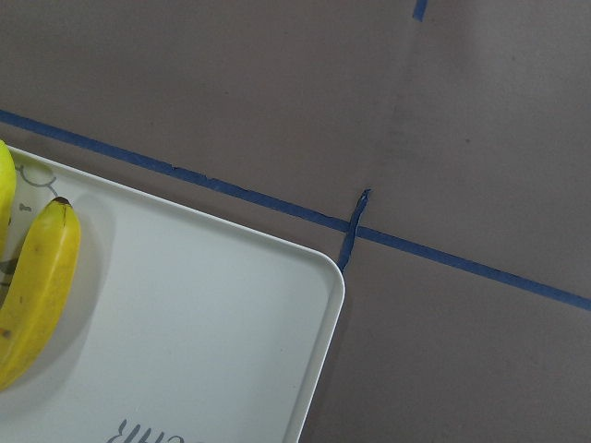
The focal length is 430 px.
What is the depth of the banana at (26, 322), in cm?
32.5
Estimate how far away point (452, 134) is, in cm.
39.3
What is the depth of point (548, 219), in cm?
39.3
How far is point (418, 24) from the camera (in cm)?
39.9
